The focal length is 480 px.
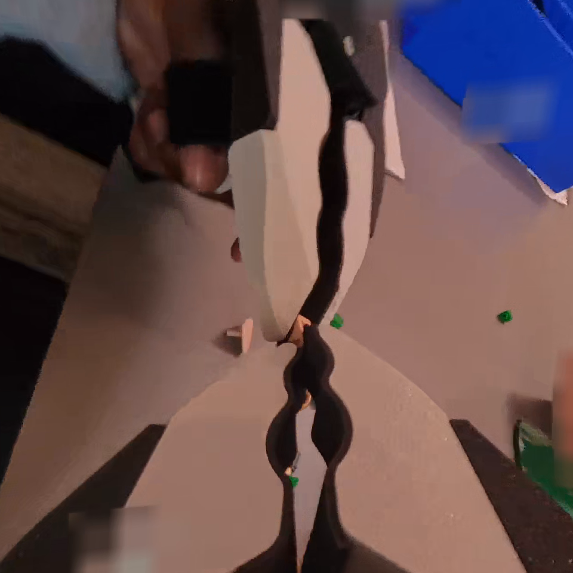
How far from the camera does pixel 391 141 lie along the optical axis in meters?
0.421

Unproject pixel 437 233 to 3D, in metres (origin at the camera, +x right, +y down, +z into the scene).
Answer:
(0.125, -0.036, 0.402)

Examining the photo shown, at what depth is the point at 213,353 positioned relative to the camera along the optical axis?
22.8cm

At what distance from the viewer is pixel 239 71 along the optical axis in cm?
14.4

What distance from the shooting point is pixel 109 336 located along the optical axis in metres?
0.204

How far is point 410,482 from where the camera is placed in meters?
0.074

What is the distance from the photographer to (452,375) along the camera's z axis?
327mm

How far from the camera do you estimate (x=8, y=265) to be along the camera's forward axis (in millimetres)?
382

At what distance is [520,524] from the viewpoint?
66mm

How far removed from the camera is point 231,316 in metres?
0.244
